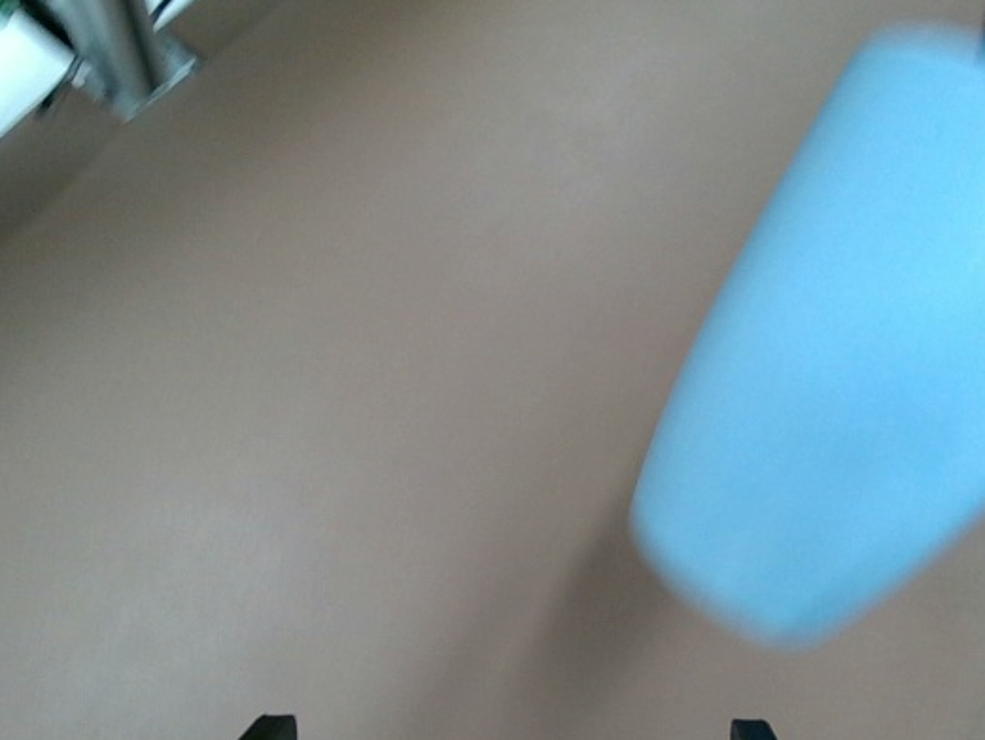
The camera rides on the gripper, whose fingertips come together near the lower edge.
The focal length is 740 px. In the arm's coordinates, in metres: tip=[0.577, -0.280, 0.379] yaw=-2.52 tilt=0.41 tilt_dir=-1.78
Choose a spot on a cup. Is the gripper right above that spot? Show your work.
Cup: pixel (897, 334)
Going straight down, the gripper lands at: (387, 640)
Gap right in the picture ≈ 0.091 m
Gap up in the picture ≈ 0.093 m
Picture right, in the arm's axes = (cos(yaw), sin(yaw)) = (cos(-2.52), sin(-2.52)) = (-0.813, -0.582)
Picture up, in the arm's axes = (-sin(yaw), cos(yaw)) = (0.582, -0.813)
Move = gap right * picture right + gap up * picture up = 0.091 * (-0.813, -0.582) + 0.093 * (0.582, -0.813) = (-0.020, -0.129) m
Target = tip + move = (0.577, -0.280) + (-0.020, -0.129) = (0.557, -0.409) m
Distance to move = sqrt((-0.020)^2 + (-0.129)^2) = 0.131 m
Lined up (within 0.02 m)? 0.131 >= 0.02, so no
